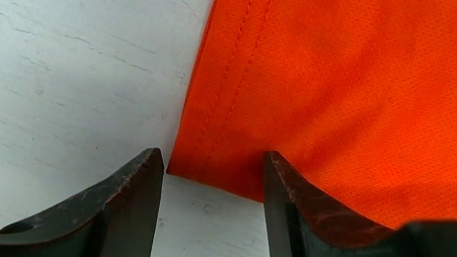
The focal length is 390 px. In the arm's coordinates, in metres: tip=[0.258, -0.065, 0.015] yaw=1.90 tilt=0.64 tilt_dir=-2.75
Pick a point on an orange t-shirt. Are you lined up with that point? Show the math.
Orange t-shirt: pixel (373, 51)
Going straight down, the gripper lands at: (211, 156)
Error right in the picture ≈ 0.058 m
Error up in the picture ≈ 0.042 m
Picture right, in the arm's axes = (cos(yaw), sin(yaw)) = (cos(1.90), sin(1.90)) = (-0.323, 0.946)
Picture up, in the arm's axes = (-sin(yaw), cos(yaw)) = (-0.946, -0.323)
Move = error right × picture right + error up × picture up = 0.058 × (-0.323, 0.946) + 0.042 × (-0.946, -0.323) = (-0.058, 0.041) m
Target = tip + move = (0.258, -0.065) + (-0.058, 0.041) = (0.200, -0.024) m
Distance to move = √((-0.058)² + 0.041²) = 0.071 m
Lined up (within 0.02 m)? 0.071 ≥ 0.02, so no
